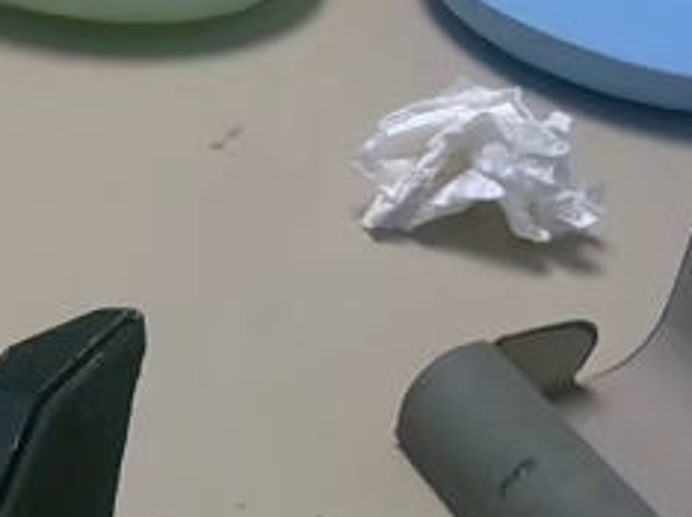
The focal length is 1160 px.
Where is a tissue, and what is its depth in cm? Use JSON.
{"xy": [442, 155], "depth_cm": 31.4}
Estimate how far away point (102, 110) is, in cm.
34.9
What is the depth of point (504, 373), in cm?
24.8
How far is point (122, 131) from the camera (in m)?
0.34
